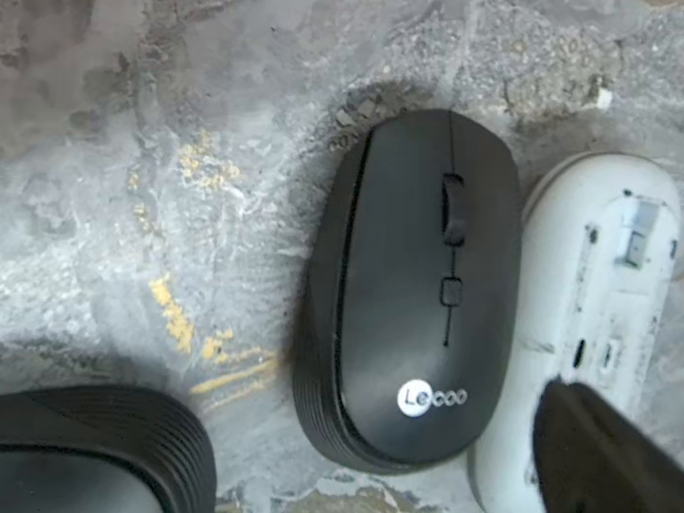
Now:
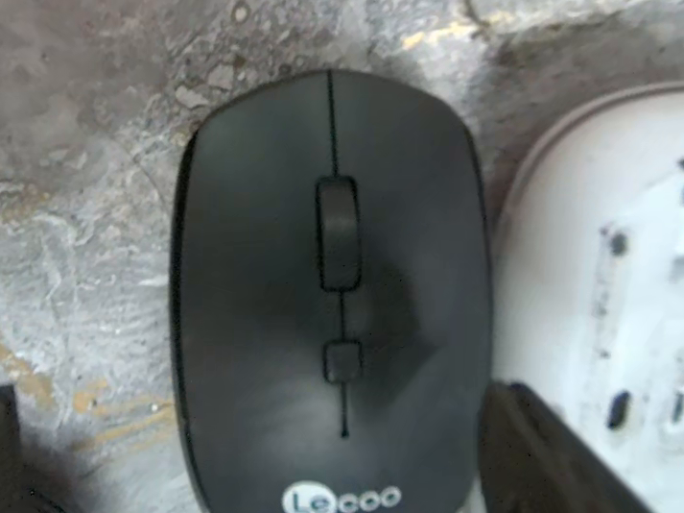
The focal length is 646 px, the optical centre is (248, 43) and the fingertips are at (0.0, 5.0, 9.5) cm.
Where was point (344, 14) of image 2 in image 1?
[441, 82]
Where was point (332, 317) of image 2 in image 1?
[447, 262]
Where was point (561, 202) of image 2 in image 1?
[562, 210]
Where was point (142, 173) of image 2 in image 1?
[302, 166]
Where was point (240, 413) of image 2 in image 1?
[383, 323]
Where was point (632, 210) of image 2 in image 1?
[601, 216]
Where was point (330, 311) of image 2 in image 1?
[446, 258]
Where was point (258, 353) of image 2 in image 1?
[401, 281]
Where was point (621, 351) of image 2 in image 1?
[586, 308]
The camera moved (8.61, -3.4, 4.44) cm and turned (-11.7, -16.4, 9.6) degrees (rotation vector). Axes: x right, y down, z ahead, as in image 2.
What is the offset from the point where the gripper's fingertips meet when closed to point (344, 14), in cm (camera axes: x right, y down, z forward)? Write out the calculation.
In image 1: (441, 82)
Lens distortion: small
With the camera's turn undone = (441, 82) rotated by (11.7, 16.4, -9.6) degrees = (665, -111)
Shift in x = 665 - 344 = 321 px
Pixels from centre = 665 - 248 = 417 px
Depth = (focal length · move right - pixels from centre · move ahead) / shift = (646 · 8.61 - 417 · 4.44) / 321 = (5562.06 - 1851.48) / 321 = 3710.58 / 321 = 11.6 cm
Right of the camera = (x - centre x) · depth / focal length = (344 - 248) · 11.6 / 646 = 1.7 cm
Down from the camera = (y - centre y) · depth / focal length = (14 - 43) · 11.6 / 646 = -0.5 cm
Offset = (right, down, depth) - fingertips = (1.7, -0.5, 11.6) - (0.0, 5.0, 9.5) = (1.7, -5.5, 2.1) cm
Would the fingertips close on that exact spot? no
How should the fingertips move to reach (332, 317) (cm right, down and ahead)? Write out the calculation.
In image 1: (447, 262)
Lens distortion: small
With the camera's turn undone = (447, 262) rotated by (11.7, 16.4, -9.6) degrees = (688, 88)
Shift in x = 688 - 332 = 356 px
Pixels from centre = 688 - 248 = 440 px
Depth = (focal length · move right - pixels from centre · move ahead) / shift = (646 · 8.61 - 440 · 4.44) / 356 = (5562.06 - 1953.6) / 356 = 3608.46 / 356 = 10.1 cm
Right of the camera ≈ 1.3 cm
Down from the camera ≈ 4.0 cm
Offset = (right, down, depth) - fingertips = (1.3, 4.0, 10.1) - (0.0, 5.0, 9.5) = (1.3, -1.0, 0.6) cm
Would the fingertips close on that exact spot? maybe
